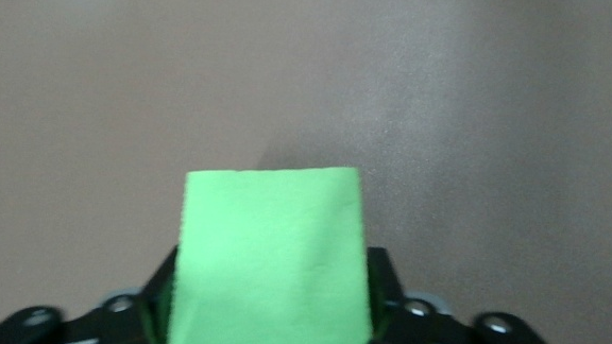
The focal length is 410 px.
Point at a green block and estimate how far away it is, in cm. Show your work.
Location: (273, 291)
Edge pixels: (176, 269), (364, 266)
Size in the image = √((364 − 176)² + (269 − 266)²) = 188 px
True size ≈ 6.0 cm
Distance from the camera = focal length × true size ÷ size in the image = 410 × 6.0 ÷ 188 = 13.1 cm
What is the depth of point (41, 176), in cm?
22.1
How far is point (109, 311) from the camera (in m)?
0.11
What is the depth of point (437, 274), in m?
0.18
